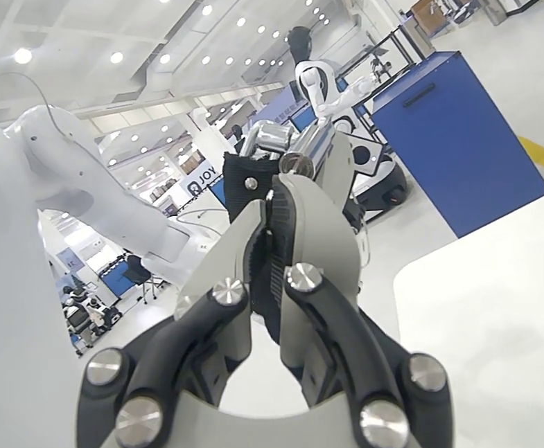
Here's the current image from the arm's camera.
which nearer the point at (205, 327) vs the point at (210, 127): the point at (205, 327)
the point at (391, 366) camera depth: 78 millimeters
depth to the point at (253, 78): 6066 millimeters
